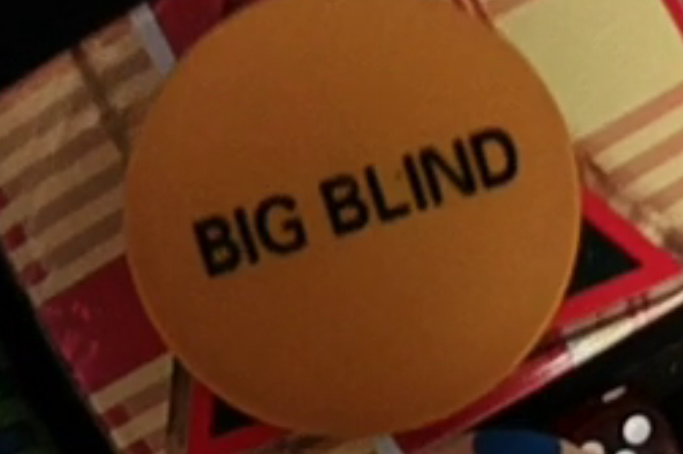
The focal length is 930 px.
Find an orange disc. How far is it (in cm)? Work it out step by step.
Pixel: (352, 183)
Endpoints: (126, 210), (578, 210)
Apparent size = 578 - 126 = 452 px
True size ≈ 4.7 cm
Distance from the camera = focal length · true size / apparent size = 930 · 4.7 / 452 = 9.7 cm
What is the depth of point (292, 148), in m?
0.09
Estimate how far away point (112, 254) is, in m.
0.10
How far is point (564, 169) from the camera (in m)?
0.10
